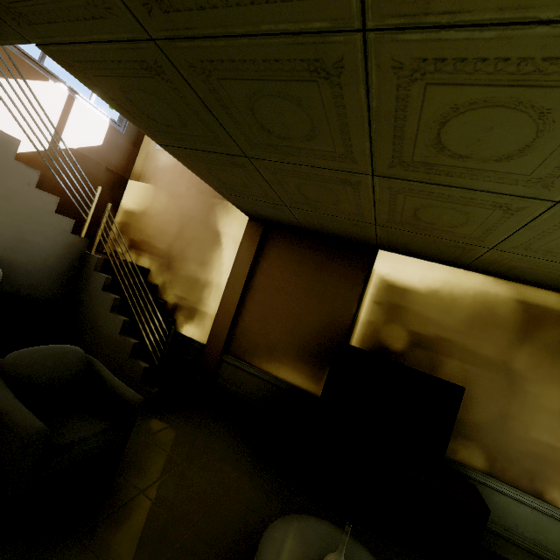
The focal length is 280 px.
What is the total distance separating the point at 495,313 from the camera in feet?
10.5

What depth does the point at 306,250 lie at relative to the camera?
4.06 meters

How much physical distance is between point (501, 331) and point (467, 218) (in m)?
1.87

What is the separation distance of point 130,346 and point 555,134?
13.7 feet

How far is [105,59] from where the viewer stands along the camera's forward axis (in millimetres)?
1602

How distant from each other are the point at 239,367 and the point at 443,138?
369cm

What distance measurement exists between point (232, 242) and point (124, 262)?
6.08 feet

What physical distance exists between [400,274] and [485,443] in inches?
80.5

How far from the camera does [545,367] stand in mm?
2969

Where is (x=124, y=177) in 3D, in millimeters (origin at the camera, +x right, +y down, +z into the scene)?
(-3014, -1995, 5434)

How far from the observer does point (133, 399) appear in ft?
7.42

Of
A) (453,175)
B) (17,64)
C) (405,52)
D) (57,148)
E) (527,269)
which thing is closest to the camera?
(405,52)

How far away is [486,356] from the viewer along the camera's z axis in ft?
10.3

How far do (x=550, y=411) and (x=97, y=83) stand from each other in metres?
4.96

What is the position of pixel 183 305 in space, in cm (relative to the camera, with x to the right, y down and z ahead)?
(-161, 43, 465)

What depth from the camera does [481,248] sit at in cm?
251

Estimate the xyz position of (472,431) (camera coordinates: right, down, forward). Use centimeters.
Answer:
(213, 168, 310)

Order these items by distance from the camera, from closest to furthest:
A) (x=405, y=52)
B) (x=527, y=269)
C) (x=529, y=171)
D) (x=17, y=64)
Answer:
(x=405, y=52)
(x=529, y=171)
(x=527, y=269)
(x=17, y=64)

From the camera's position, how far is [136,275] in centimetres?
477

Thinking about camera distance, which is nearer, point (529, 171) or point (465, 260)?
point (529, 171)

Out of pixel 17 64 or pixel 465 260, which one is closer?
pixel 465 260

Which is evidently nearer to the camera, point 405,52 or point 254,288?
point 405,52

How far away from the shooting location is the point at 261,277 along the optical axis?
13.9ft
